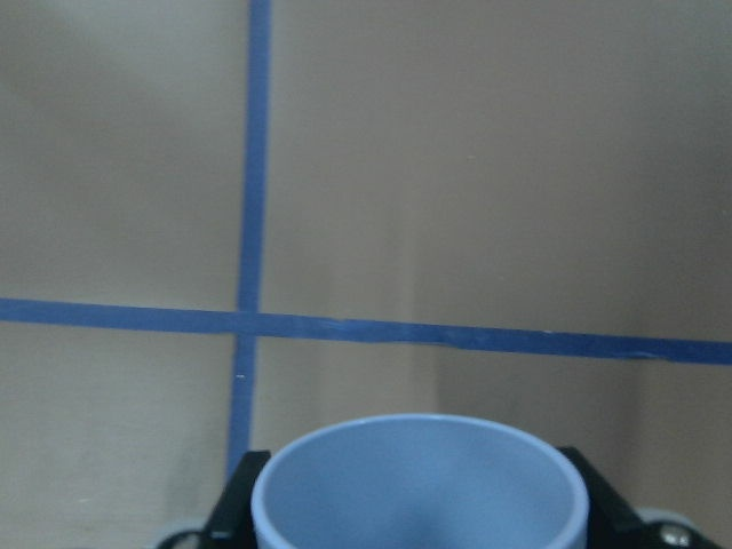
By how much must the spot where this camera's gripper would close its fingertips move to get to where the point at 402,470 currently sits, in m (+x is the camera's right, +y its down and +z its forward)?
(-0.001, 0.005, 0.012)

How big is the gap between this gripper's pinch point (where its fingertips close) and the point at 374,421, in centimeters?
2.1

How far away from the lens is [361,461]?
0.563ft

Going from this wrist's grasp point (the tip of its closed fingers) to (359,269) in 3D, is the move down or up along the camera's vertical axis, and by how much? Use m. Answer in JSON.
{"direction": "up", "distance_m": 0.061}

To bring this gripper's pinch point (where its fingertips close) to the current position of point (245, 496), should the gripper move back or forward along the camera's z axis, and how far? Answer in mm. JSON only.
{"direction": "back", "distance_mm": 36}

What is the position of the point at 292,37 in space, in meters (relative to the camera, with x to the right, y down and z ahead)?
(-0.036, -0.114, 0.253)

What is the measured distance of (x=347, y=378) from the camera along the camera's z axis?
242 mm

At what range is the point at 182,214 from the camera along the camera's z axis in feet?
0.814

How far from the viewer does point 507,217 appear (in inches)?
9.71

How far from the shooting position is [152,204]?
24.9cm

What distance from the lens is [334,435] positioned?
0.172 meters

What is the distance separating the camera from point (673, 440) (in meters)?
0.239

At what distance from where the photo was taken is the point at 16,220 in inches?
9.80

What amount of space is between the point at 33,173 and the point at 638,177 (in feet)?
0.933

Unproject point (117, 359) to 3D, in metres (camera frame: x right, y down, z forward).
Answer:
(-0.115, 0.038, 0.244)

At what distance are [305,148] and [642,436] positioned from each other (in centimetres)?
20.3

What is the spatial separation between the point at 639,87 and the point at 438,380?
167 millimetres

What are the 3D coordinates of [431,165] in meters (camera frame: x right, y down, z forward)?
(0.030, -0.052, 0.248)

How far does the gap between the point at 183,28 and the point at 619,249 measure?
0.758ft

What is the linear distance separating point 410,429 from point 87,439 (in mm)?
159

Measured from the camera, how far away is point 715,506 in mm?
237

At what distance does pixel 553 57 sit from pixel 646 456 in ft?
0.621
